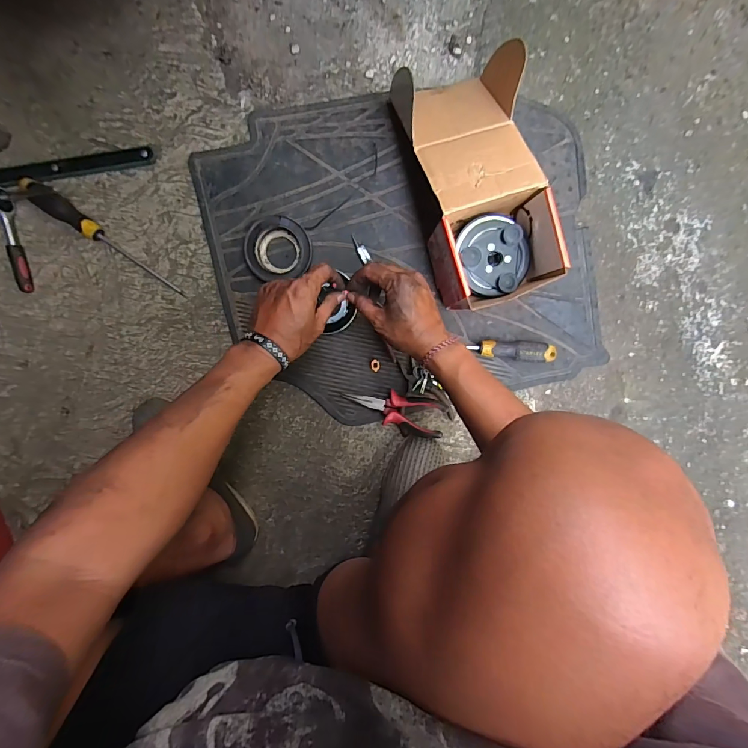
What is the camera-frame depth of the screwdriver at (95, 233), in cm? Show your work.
Opposite edges: (20, 180), (185, 296)
Physical span parallel to the image plane ≈ 29.0 cm
Span in pixels = √((185 - 20)² + (296 - 180)²) = 202 px
Focal length ≈ 390 px
Depth = focal length · physical span / span in pixels = 390 · 29.0 / 202 = 56.0 cm
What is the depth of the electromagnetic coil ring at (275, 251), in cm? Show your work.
Opposite edges: (243, 248), (312, 248)
Physical span parallel to the image plane ≈ 10.0 cm
Span in pixels = 312 - 243 = 69 px
Depth = focal length · physical span / span in pixels = 390 · 10.0 / 69 = 56.5 cm
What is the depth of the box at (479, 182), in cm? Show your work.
Opposite edges: (404, 67), (464, 310)
Physical span parallel to the image plane ≈ 33.4 cm
Span in pixels = √((464 - 404)² + (310 - 67)²) = 250 px
Depth = focal length · physical span / span in pixels = 390 · 33.4 / 250 = 52.1 cm
